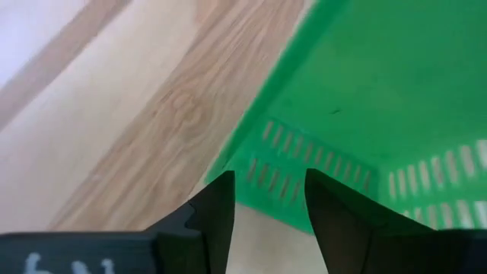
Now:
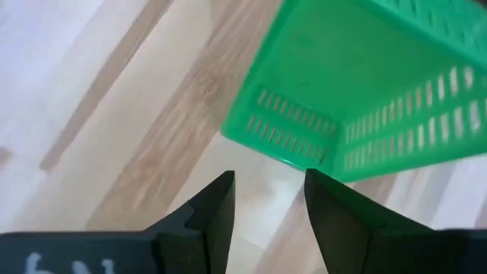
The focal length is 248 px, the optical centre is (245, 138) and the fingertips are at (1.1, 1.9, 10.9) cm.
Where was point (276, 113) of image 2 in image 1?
[288, 155]
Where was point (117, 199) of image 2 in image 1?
out of view
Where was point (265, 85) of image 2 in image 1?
[276, 114]
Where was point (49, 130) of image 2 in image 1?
out of view
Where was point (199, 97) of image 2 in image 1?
[173, 127]
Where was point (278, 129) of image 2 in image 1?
[293, 179]
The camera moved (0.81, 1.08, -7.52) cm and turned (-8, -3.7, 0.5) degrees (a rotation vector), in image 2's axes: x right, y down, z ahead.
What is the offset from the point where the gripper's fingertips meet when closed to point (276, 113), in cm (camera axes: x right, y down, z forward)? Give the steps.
Match in image 1: (288, 155)
Lens distortion: small
With the camera's turn undone = (288, 155) rotated by (8, 3.7, -0.5) degrees = (305, 120)
Shift in x = 305 - 276 = 29 px
Pixels from centre = 305 - 245 = 60 px
Depth = (focal length * move right - pixels from centre * move ahead) / shift = (248 * 0.81 - 60 * (-7.52)) / 29 = (200.88 - (-451.2)) / 29 = 652.08 / 29 = 22.5 cm
Right of the camera = (x - centre x) * depth / focal length = (276 - 245) * 22.5 / 248 = 2.8 cm
Down from the camera = (y - centre y) * depth / focal length = (113 - 138) * 22.5 / 248 = -2.3 cm
From the fingertips = (right, down, depth) - fingertips = (2.8, -2.3, 22.5) - (1.1, 1.9, 10.9) = (1.7, -4.2, 11.6) cm
If I closed now, would that point be between the fingertips? no
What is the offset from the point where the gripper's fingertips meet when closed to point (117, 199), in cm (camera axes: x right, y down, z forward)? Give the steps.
Match in image 1: out of view, so can't triangulate
Estimated depth: about 19.3 cm
Right of the camera = (x - centre x) * depth / focal length = (117 - 245) * 19.3 / 248 = -10.0 cm
Down from the camera = (y - centre y) * depth / focal length = (199 - 138) * 19.3 / 248 = 4.7 cm
From the fingertips = (right, down, depth) - fingertips = (-10.0, 4.7, 19.3) - (1.1, 1.9, 10.9) = (-11.1, 2.8, 8.4) cm
If I closed now, would that point be between the fingertips? no
